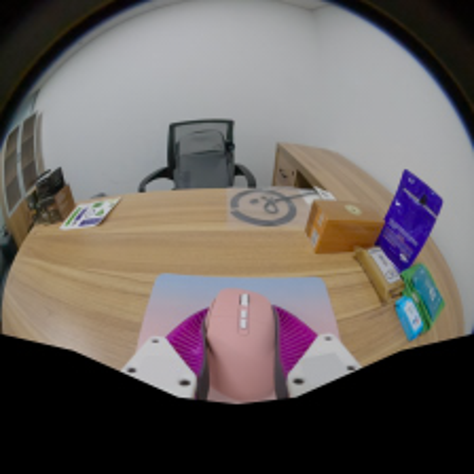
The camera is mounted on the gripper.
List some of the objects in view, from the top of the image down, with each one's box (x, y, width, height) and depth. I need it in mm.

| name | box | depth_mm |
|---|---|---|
| black mesh office chair | [138, 118, 118, 75] | 1029 |
| white green booklet | [59, 197, 62, 34] | 431 |
| brown cardboard box | [305, 201, 80, 53] | 301 |
| small brown package | [355, 248, 49, 55] | 242 |
| blue pink mouse pad | [138, 273, 201, 76] | 253 |

